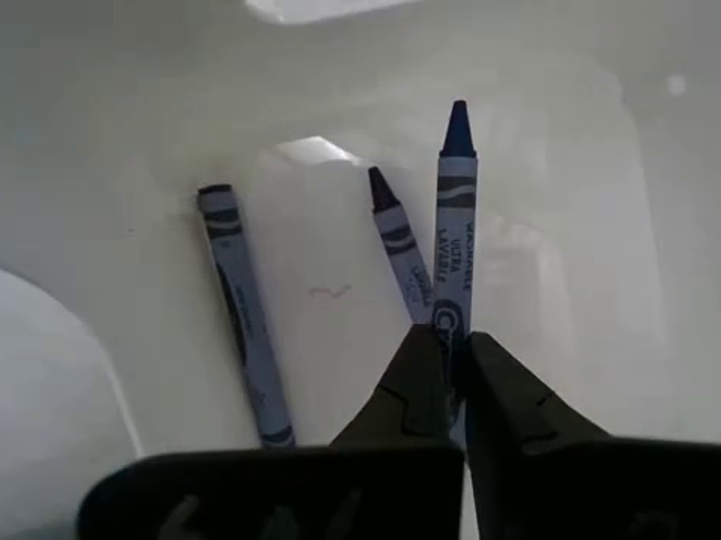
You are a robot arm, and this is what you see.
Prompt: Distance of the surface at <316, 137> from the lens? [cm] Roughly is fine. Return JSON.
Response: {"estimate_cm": 13}

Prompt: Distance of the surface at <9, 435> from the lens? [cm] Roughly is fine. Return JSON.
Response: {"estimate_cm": 13}

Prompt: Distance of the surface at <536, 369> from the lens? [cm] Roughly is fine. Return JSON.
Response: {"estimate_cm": 13}

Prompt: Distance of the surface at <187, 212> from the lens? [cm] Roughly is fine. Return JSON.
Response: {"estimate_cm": 13}

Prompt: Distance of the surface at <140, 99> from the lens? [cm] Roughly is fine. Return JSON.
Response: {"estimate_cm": 12}

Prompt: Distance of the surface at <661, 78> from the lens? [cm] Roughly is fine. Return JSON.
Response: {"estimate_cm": 12}

